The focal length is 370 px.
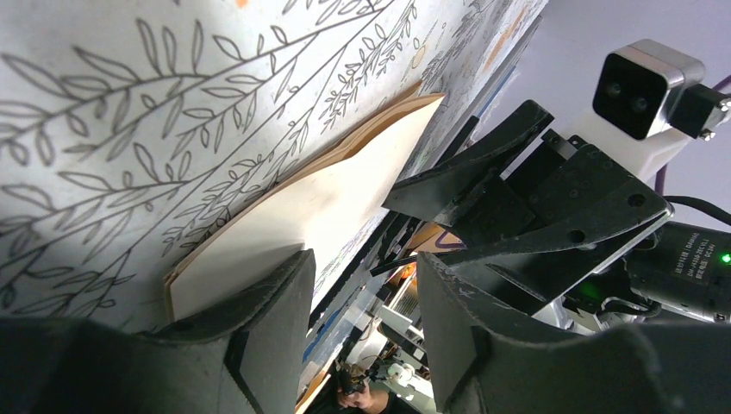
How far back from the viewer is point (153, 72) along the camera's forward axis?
0.154 feet

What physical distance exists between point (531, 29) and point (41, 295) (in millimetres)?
576

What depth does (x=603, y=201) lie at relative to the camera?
189mm

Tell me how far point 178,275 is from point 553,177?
21.7 cm

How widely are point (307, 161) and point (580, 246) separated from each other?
14.9cm

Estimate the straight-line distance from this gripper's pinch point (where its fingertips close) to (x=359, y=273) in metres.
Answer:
0.190

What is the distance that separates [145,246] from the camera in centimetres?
6.5

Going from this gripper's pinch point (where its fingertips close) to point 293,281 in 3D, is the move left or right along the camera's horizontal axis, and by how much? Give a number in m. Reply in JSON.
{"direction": "left", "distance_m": 0.019}

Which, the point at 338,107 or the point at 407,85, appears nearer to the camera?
the point at 338,107

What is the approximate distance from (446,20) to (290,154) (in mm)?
93

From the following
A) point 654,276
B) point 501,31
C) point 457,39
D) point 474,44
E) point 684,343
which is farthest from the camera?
point 501,31

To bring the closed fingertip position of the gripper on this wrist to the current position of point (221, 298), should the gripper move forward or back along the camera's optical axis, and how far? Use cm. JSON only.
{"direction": "back", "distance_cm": 4.7}

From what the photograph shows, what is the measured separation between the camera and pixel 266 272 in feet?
0.404

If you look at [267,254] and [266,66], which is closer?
[266,66]

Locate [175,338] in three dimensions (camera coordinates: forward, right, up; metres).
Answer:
(0.064, -0.033, -0.022)

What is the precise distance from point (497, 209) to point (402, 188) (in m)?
0.072

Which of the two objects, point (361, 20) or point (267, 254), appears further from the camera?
point (267, 254)

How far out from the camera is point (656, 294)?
242 millimetres

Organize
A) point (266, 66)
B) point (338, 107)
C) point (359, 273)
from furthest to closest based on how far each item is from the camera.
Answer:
1. point (359, 273)
2. point (338, 107)
3. point (266, 66)

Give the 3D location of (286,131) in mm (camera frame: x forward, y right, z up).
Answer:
(85, -19, 18)

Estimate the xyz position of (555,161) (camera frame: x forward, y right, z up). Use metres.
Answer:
(0.242, 0.124, 0.032)

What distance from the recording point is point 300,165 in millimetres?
102

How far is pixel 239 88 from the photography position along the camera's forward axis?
0.063 m

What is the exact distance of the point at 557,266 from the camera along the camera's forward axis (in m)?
0.206

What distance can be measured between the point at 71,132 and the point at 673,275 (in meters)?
0.299

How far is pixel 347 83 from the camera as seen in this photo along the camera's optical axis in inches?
3.88

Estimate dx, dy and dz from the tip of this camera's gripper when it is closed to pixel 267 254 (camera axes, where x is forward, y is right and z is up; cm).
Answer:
(-3.6, -2.8, 0.6)
